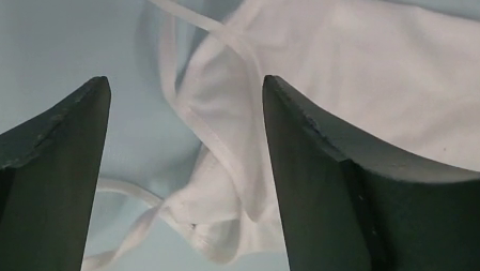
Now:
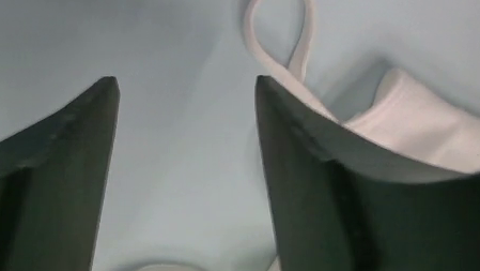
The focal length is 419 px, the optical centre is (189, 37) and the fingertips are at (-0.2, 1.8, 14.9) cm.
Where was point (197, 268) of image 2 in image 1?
[119, 179]
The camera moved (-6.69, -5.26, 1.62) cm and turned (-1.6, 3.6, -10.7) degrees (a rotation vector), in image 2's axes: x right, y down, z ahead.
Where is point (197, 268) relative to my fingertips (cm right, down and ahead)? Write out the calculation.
Same point in image 1: (119, 179)
Lens distortion: small
With the camera's turn undone = (119, 179) rotated by (1.6, -3.6, 10.7) degrees = (68, 150)
Parallax in x = 68 - 197 = -129 px
Pixels from centre = 68 - 189 = -121 px
Depth = (focal length * move right - pixels from centre * move ahead) / parallax = (419 * (-6.69) - (-121) * 1.62) / (-129) = (-2803.11 - (-196.02)) / (-129) = -2607.09 / (-129) = 20.2 cm
Right of the camera = (x - centre x) * depth / focal length = (197 - 189) * 20.2 / 419 = 0.4 cm
Down from the camera = (y - centre y) * depth / focal length = (268 - 37) * 20.2 / 419 = 11.1 cm
From the fingertips = (right, down, depth) - fingertips = (0.4, 11.1, 20.2) - (-0.2, 1.8, 14.9) = (0.6, 9.3, 5.3) cm
If I closed now, would that point be between the fingertips? no
